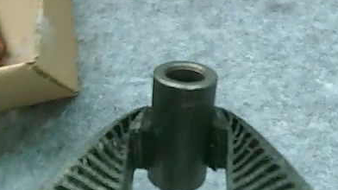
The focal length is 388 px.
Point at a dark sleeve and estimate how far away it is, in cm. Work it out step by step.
Pixel: (182, 96)
Opposite edges: (151, 123), (212, 130)
Apparent size = √((212 - 151)² + (130 - 123)²) = 61 px
Actual size ≈ 1.8 cm
Depth = focal length × actual size / apparent size = 388 × 1.8 / 61 = 11.4 cm
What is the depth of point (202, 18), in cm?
23.4
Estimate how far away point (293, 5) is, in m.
0.229
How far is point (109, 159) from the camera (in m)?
0.098
